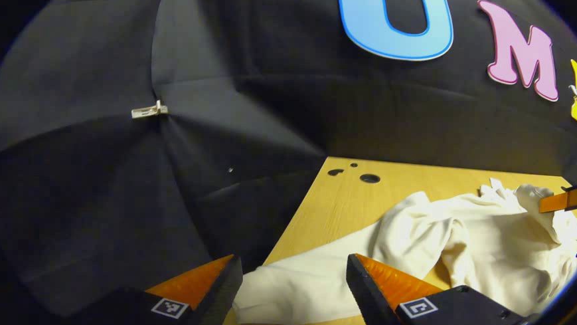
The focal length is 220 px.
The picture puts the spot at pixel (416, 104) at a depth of 46.6 centimeters.
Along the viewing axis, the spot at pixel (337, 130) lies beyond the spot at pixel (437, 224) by 37.7 centimeters.
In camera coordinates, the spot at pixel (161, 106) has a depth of 45.3 centimeters.
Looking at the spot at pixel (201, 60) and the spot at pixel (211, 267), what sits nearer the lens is the spot at pixel (211, 267).
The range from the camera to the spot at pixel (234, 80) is 55.8 centimeters.
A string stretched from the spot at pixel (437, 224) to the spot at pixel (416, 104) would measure 38.7 centimeters.
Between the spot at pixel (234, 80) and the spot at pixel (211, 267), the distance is 57.3 centimeters.
